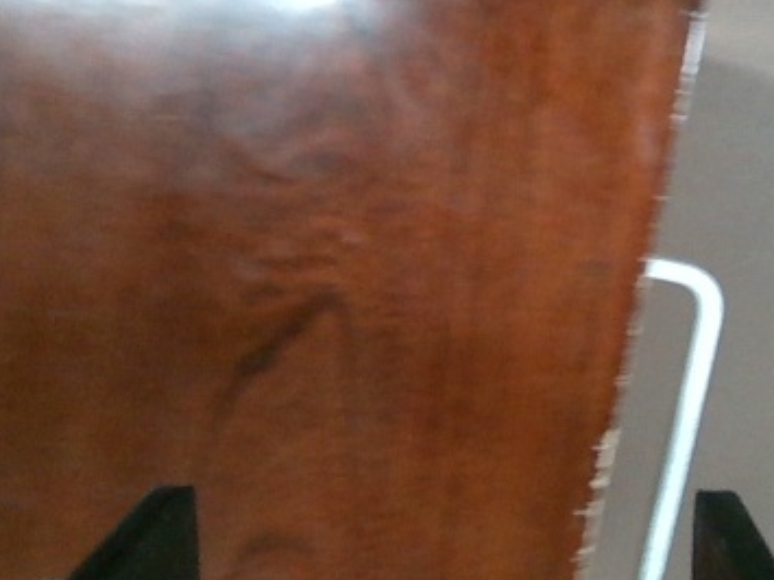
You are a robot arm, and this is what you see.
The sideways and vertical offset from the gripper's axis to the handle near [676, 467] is 8 cm to the right and 5 cm down.
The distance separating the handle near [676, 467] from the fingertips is 19 cm.
